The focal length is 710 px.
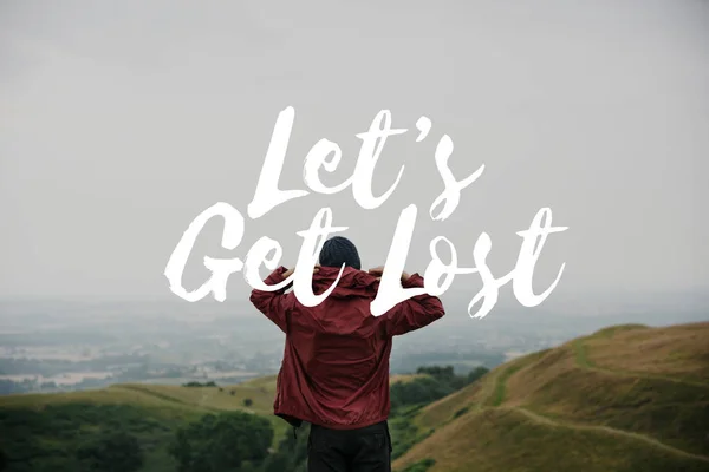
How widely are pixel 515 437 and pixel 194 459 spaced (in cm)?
907

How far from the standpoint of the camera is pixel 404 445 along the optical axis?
699 inches

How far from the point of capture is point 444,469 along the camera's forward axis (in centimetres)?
1508

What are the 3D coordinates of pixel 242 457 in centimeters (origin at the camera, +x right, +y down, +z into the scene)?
(-300, 595, 1911)

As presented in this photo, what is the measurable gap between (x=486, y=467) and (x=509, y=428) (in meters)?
1.17

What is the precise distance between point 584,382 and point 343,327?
12.9 m

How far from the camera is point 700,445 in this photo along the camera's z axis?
518 inches

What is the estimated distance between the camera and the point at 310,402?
4.29 meters

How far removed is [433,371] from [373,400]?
60.6ft

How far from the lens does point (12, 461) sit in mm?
21219

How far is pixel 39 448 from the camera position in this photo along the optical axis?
2122 centimetres

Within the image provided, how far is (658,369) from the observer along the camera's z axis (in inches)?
594

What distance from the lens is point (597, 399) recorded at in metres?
15.1

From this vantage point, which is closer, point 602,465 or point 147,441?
point 602,465

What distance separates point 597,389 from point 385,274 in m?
12.3

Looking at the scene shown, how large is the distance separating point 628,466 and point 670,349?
3.88m

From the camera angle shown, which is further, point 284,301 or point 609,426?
point 609,426

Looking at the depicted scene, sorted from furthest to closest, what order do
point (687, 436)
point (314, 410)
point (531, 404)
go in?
point (531, 404), point (687, 436), point (314, 410)

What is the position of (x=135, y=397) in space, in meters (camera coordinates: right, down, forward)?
(-6.82, 5.02, 22.14)

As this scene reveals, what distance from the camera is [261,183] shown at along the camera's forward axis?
832 centimetres

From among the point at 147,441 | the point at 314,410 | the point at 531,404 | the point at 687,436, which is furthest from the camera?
the point at 147,441

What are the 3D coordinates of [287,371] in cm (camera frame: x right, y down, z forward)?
(-41, 84, 439)
